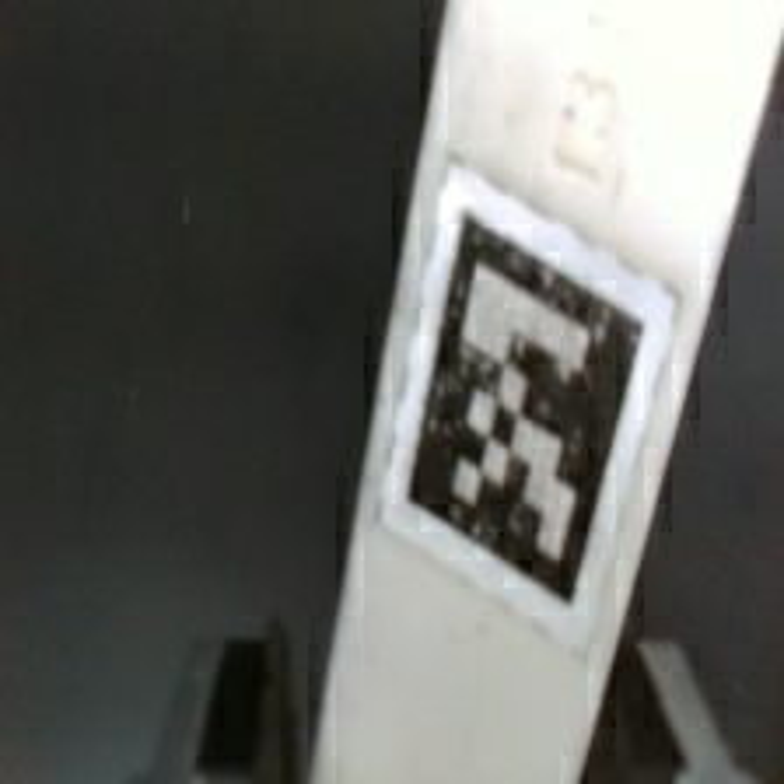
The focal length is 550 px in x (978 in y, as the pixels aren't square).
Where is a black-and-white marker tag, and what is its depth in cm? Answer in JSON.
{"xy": [533, 362], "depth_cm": 6.0}
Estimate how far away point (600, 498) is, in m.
0.06
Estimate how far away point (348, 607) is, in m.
0.06
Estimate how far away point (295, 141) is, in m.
0.12
